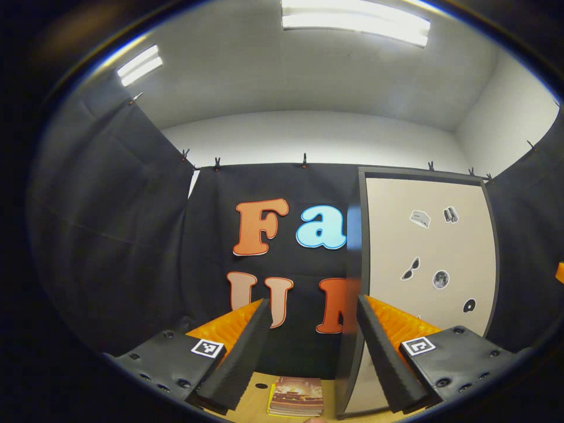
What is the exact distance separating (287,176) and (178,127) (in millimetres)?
2113

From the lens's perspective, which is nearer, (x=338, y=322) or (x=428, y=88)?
(x=338, y=322)

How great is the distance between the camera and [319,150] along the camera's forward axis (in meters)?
1.579

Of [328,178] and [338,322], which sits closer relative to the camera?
[338,322]

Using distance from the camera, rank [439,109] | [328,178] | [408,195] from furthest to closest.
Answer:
[439,109]
[328,178]
[408,195]

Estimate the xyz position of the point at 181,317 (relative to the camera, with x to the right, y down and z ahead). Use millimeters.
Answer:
(-529, 578, 683)

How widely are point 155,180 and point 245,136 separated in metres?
1.293

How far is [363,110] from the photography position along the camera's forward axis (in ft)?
5.510

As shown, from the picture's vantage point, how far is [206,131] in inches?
75.54

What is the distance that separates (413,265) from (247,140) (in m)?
1.838

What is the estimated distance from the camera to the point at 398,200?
356 mm

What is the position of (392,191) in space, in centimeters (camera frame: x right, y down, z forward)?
(24.8, -5.3, 36.8)

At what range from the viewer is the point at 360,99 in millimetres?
1535

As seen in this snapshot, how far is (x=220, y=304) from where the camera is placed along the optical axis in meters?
0.777

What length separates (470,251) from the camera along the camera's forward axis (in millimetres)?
251

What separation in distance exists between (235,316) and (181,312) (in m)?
0.902

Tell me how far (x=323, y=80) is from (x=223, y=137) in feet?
4.034

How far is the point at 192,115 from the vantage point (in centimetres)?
198.7

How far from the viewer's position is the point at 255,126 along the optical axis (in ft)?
5.960

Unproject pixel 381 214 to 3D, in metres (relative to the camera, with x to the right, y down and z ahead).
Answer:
(0.206, 0.008, 0.351)

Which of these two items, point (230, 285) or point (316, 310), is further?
point (230, 285)

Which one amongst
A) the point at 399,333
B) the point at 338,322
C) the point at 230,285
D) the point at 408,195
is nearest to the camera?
the point at 399,333

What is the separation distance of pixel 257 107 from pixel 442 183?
84.67 inches
